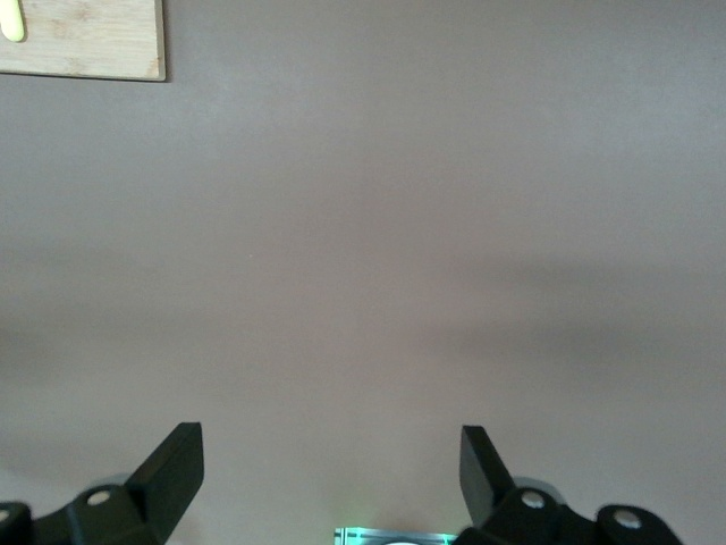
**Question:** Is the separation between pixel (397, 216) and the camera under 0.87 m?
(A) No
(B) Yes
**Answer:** B

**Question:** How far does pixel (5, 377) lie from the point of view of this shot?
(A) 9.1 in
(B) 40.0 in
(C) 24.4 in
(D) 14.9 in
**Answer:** C

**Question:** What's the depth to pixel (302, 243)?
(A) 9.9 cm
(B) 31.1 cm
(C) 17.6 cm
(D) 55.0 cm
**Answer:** D

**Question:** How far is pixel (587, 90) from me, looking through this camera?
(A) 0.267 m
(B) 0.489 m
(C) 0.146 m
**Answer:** B

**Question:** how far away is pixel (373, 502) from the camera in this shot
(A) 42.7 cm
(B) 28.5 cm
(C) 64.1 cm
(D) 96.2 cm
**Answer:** C

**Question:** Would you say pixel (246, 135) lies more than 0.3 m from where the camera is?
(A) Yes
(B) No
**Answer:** A

